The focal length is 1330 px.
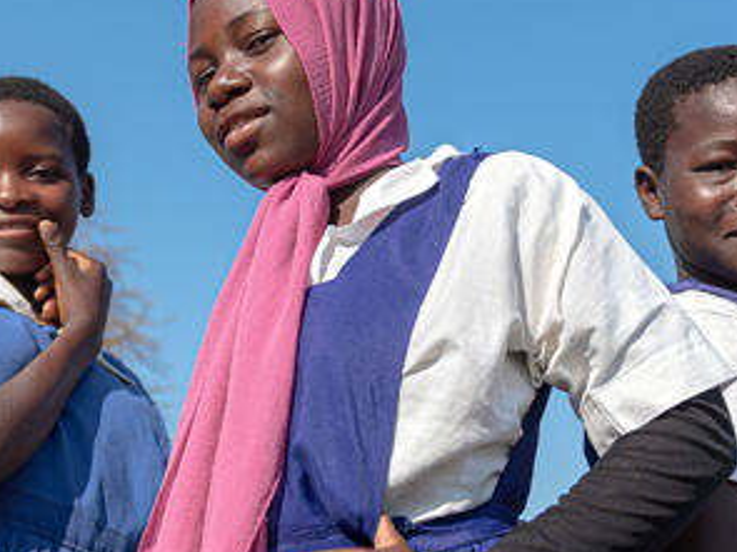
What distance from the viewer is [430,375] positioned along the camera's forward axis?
1782 mm

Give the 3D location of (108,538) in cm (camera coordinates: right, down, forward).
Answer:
(-54, 55, 272)

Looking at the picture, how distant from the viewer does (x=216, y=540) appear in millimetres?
1744

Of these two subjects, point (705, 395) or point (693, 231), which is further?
point (693, 231)

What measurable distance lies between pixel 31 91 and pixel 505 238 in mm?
1900

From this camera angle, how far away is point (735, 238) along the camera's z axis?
8.49ft

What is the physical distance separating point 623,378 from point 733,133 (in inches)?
38.6

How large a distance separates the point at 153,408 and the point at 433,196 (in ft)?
4.36

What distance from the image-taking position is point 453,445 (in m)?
1.76

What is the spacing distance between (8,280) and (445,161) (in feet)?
4.91

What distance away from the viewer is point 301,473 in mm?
1791

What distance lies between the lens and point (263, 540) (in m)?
1.77

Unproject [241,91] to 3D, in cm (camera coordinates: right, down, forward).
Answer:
(-20, -28, 206)

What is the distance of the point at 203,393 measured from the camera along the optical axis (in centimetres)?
192

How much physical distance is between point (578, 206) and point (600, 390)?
27cm

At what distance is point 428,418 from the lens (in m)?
1.76

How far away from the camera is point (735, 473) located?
6.29 feet

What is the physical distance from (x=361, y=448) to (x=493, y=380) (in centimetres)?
20

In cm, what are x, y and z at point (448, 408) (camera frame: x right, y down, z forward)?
(10, 18, 176)

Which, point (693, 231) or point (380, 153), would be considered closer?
point (380, 153)
